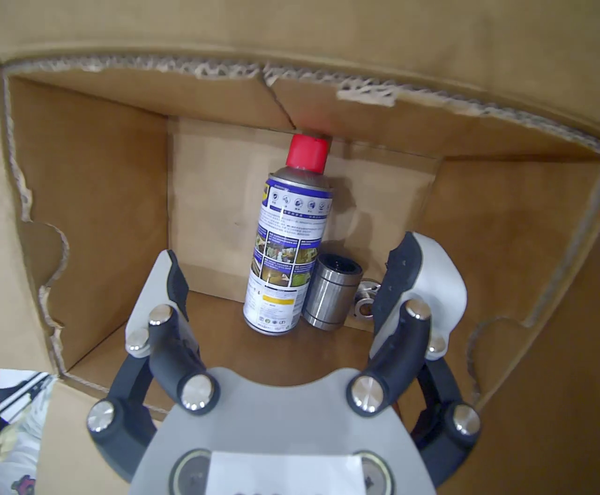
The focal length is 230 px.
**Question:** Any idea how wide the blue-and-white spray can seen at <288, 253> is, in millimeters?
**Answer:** It's about 60 mm across.

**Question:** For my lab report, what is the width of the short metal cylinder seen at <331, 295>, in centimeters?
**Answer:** Close to 4.7 cm.

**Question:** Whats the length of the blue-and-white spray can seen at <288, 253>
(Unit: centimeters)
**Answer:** Best guess, 19.3 cm.

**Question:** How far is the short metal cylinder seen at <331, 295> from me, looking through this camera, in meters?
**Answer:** Somewhere near 0.223 m.

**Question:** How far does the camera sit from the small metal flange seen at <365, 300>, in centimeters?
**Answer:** It's roughly 25.2 cm from the lens.

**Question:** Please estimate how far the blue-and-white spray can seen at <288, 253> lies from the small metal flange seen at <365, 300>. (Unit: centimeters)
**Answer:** Close to 11.7 cm.

